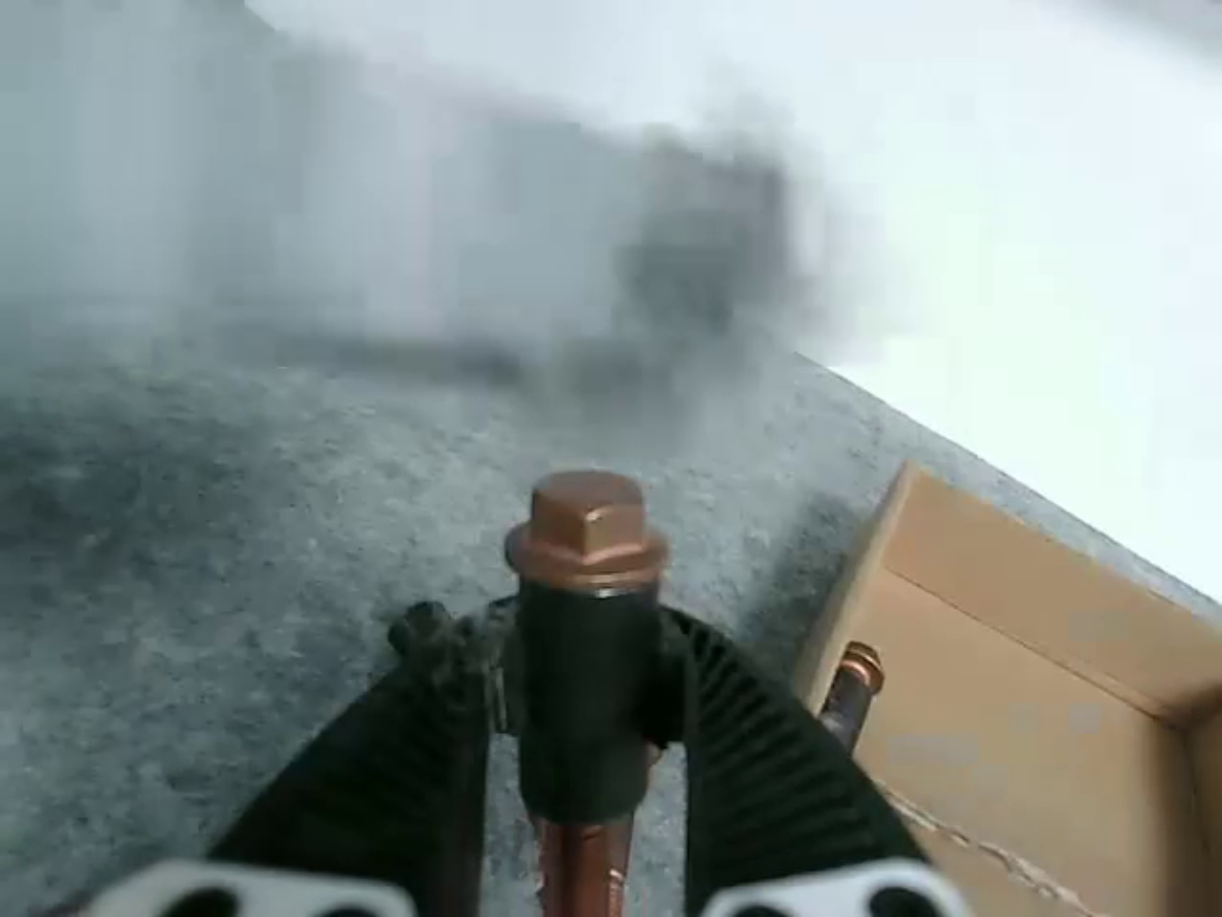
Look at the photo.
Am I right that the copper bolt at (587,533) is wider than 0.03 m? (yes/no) No.
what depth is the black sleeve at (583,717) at 10.5 cm.
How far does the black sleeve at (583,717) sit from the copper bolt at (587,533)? 2.5 cm.
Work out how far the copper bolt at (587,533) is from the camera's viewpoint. 9.7 cm.
